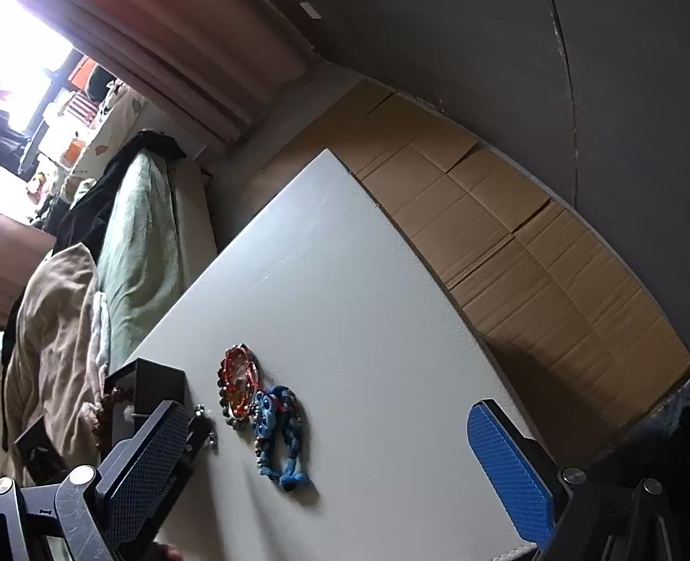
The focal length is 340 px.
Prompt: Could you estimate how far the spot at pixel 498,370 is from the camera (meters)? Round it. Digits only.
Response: 0.16

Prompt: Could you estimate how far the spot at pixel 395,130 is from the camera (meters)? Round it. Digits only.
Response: 0.95

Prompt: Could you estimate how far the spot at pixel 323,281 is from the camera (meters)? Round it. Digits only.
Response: 0.26

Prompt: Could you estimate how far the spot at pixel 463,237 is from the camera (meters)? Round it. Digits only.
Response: 0.69

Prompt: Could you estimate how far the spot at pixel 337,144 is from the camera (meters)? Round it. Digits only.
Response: 1.08

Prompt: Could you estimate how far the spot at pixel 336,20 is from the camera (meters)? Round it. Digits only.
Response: 0.86

